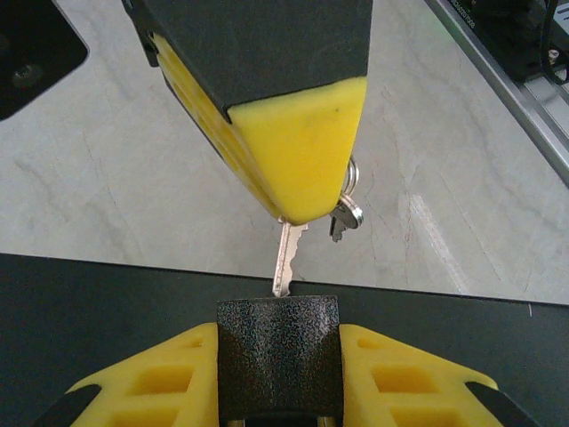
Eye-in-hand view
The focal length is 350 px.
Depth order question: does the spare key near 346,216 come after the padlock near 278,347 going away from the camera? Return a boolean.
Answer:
True
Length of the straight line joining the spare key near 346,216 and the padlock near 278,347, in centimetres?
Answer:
4.8 centimetres.
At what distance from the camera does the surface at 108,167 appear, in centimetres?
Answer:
33.0 centimetres.
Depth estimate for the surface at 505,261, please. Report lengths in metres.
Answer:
0.273 metres.
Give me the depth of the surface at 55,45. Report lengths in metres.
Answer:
0.109 metres.
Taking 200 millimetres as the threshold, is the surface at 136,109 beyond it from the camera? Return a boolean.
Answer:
True
